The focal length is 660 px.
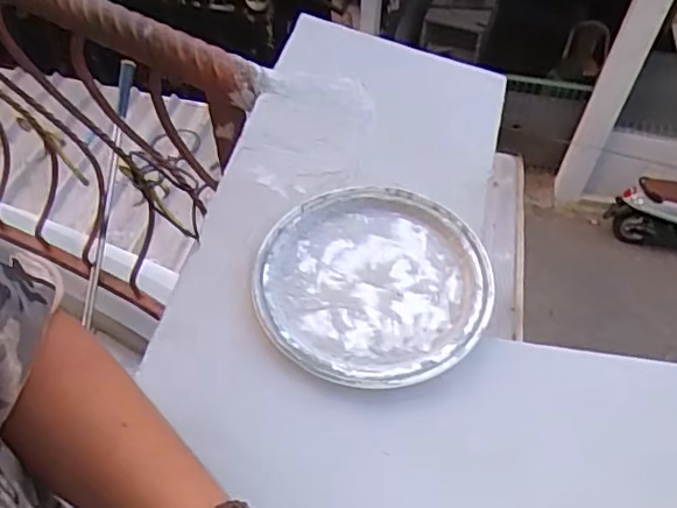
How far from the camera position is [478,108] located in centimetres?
68.7

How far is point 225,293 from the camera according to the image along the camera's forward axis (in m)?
0.488

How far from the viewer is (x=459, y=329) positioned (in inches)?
18.60

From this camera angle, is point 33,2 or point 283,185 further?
point 33,2

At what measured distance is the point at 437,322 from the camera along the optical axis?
481 mm

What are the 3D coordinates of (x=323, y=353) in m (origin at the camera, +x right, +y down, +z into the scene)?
(-0.011, 0.070, 0.463)

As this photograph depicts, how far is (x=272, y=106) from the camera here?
635 mm

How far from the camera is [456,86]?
2.191ft

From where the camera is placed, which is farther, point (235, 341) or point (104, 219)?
point (104, 219)

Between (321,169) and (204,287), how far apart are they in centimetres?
16.0

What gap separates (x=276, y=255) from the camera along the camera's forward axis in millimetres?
513

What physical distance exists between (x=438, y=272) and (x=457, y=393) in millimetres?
103

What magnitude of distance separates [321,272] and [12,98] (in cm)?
96.4

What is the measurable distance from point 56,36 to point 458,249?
58.7cm

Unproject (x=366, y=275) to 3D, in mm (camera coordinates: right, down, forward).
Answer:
(21, 17, 504)

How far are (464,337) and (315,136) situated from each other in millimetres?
251

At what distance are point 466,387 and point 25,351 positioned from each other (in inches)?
10.80

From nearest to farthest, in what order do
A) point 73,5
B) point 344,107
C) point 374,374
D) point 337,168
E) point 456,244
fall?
point 374,374
point 456,244
point 337,168
point 344,107
point 73,5

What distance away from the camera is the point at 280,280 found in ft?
1.645

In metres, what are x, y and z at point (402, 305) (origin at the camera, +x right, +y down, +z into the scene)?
(0.048, 0.039, 0.490)

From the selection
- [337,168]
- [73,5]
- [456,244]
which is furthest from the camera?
[73,5]

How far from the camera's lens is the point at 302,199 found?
546 millimetres

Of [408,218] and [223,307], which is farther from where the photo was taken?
[408,218]
